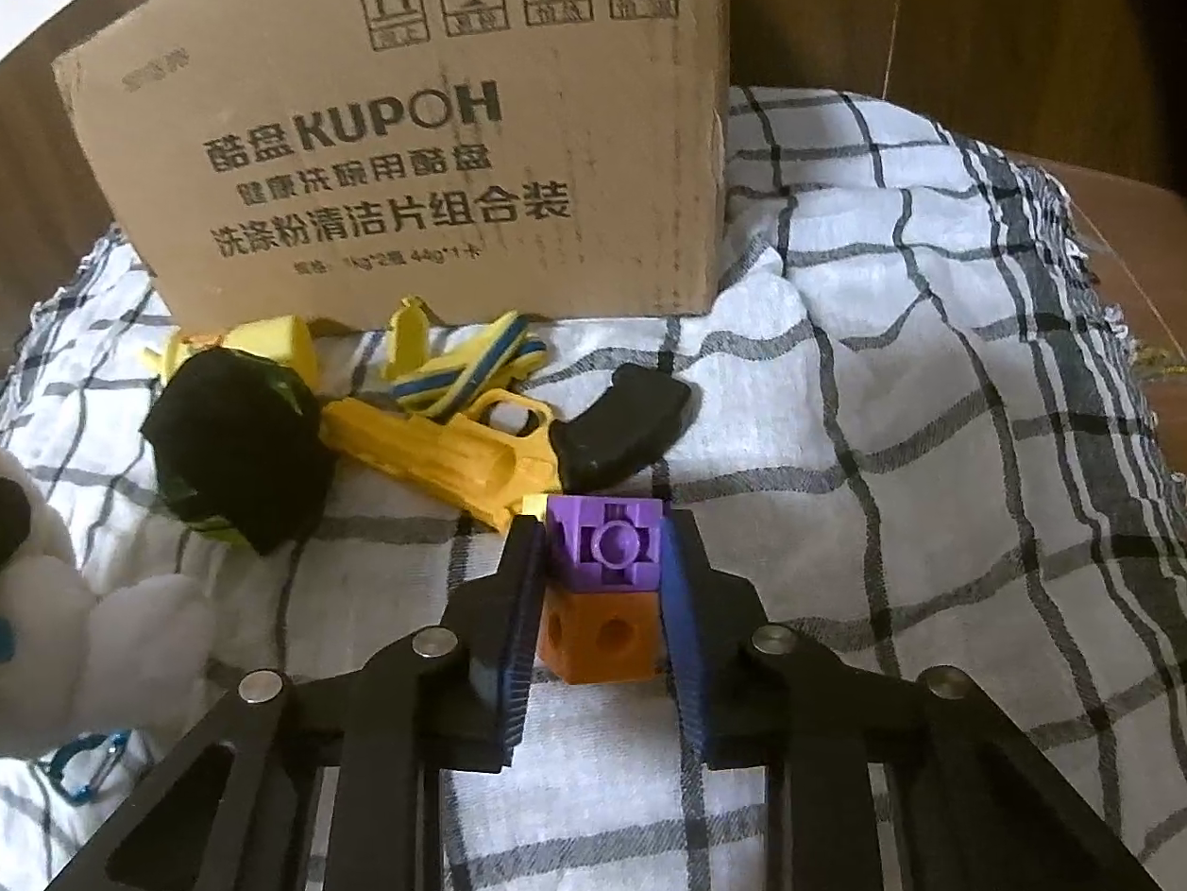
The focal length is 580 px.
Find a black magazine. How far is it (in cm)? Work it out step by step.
Pixel: (626, 433)
Endpoints: (595, 399), (651, 465)
Span in pixels = sqrt((651 - 595)^2 + (465 - 399)^2) = 87 px
True span ≈ 2.6 cm
Distance = focal length * true span / span in pixels = 580 * 2.6 / 87 = 17.3 cm
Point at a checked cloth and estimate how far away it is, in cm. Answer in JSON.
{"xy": [924, 395], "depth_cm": 16.8}
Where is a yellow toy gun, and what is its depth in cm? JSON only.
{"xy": [451, 452], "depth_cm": 16.8}
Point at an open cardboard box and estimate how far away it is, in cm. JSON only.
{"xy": [442, 130], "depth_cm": 15.3}
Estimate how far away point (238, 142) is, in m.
0.151
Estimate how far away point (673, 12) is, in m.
0.126
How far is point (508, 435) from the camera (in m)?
0.171
